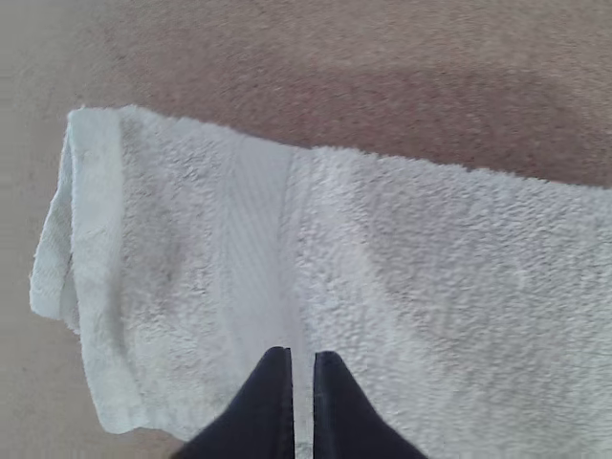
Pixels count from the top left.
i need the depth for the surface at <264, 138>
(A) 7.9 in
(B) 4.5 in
A

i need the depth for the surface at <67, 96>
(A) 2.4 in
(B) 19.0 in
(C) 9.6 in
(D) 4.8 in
C

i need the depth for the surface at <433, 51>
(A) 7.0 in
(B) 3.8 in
A

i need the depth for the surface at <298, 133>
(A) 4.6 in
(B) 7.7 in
B

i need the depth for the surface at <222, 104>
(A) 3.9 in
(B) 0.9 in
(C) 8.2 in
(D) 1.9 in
C

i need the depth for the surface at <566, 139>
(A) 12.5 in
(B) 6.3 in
B

